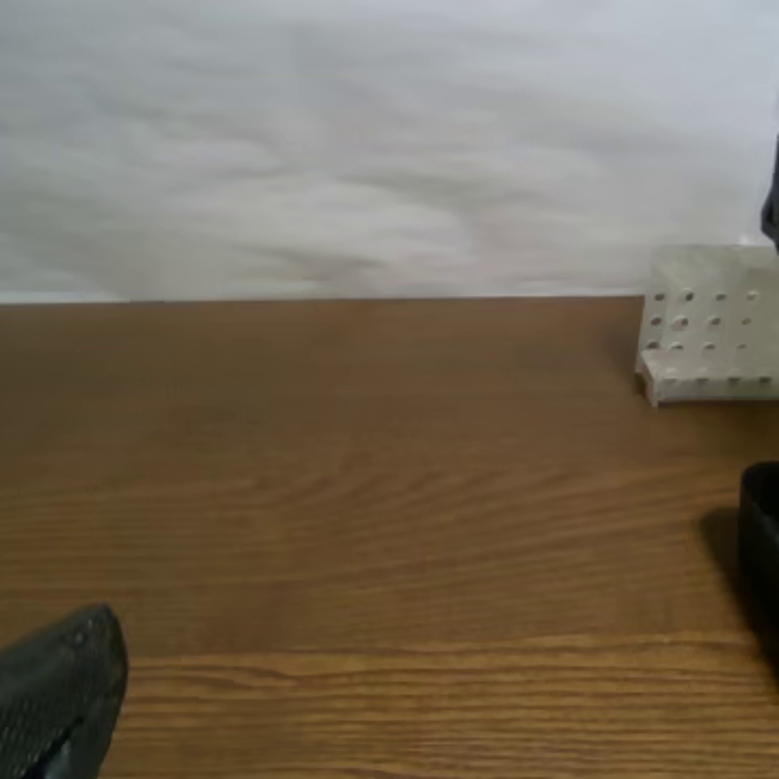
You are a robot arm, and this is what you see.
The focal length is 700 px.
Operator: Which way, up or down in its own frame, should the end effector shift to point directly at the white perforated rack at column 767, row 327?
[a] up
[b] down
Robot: b
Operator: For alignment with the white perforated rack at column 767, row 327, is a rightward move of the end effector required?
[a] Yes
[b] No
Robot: a
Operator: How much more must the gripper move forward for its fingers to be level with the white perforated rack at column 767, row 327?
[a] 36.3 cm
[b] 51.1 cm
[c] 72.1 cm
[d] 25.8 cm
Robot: a
